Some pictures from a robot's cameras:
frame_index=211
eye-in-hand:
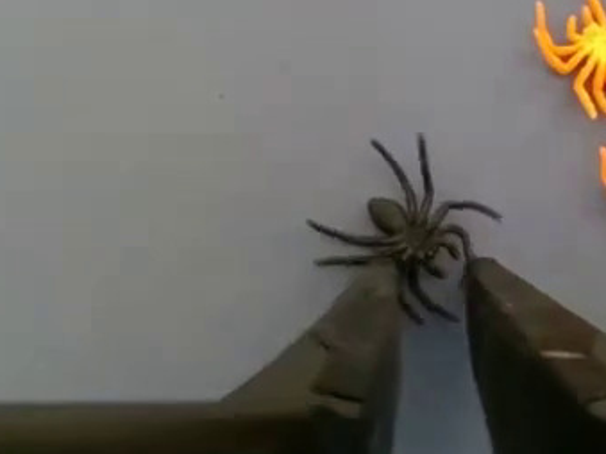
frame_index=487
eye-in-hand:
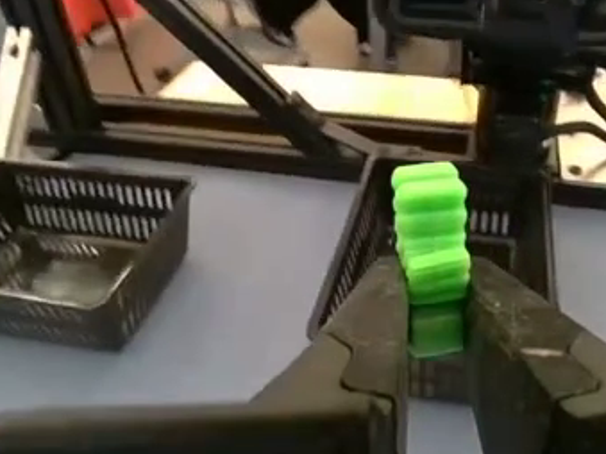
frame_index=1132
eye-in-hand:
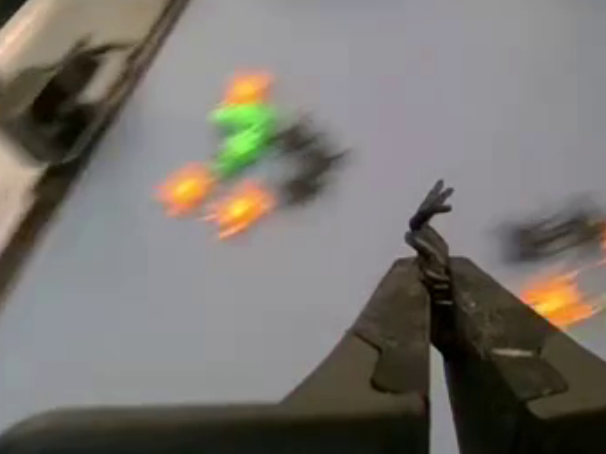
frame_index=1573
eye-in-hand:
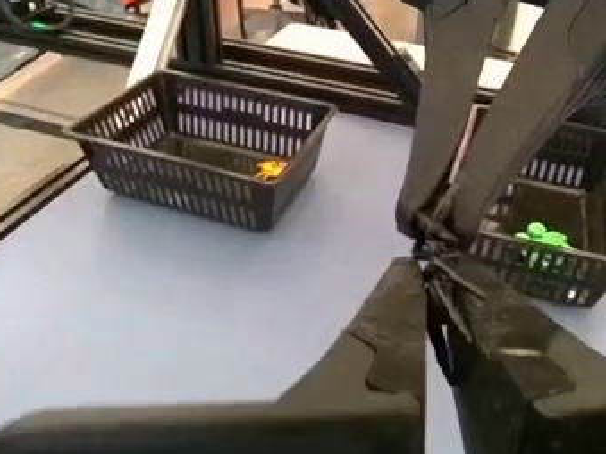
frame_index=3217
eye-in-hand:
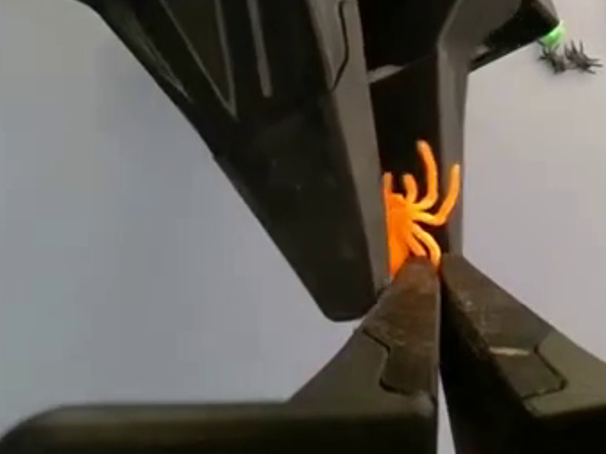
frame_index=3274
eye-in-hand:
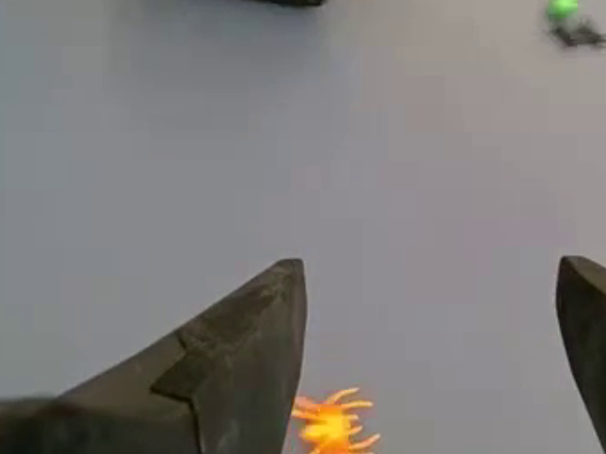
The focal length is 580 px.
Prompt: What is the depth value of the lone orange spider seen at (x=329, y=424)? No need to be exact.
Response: 0.21 m

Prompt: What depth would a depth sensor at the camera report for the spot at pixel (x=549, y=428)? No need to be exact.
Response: 0.24 m

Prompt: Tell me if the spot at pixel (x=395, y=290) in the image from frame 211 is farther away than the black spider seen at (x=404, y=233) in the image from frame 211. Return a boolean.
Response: false

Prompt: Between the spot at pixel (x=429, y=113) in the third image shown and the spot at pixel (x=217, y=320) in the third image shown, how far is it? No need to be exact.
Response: 0.16 m

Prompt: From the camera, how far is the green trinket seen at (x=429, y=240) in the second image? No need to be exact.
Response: 0.10 m

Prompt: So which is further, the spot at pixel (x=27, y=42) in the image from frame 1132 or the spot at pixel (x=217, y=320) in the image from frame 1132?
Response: the spot at pixel (x=27, y=42) in the image from frame 1132

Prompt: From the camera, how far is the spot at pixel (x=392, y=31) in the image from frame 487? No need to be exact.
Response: 0.20 m

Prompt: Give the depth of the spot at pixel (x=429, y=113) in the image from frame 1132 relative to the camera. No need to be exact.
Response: 0.32 m

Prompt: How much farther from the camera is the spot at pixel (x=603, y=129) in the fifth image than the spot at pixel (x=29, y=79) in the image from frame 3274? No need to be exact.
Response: 0.14 m

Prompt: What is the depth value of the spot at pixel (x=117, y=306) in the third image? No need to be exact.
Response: 0.31 m

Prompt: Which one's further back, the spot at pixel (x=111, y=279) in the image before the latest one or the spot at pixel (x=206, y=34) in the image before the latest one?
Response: the spot at pixel (x=111, y=279) in the image before the latest one

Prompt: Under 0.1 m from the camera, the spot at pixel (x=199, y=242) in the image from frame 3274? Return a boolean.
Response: false

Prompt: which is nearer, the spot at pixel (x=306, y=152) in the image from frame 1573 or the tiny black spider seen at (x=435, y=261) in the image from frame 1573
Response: the tiny black spider seen at (x=435, y=261) in the image from frame 1573

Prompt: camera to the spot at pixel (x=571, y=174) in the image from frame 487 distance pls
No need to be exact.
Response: 0.39 m

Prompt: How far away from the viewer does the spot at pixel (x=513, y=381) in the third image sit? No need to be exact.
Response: 0.06 m

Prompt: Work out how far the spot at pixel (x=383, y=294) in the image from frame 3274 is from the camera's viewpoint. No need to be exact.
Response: 0.25 m

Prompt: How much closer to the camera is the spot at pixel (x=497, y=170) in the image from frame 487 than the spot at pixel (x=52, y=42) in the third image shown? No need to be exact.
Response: 1.60 m

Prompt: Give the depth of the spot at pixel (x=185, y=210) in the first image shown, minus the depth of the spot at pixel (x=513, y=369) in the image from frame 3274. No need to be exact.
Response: -0.13 m

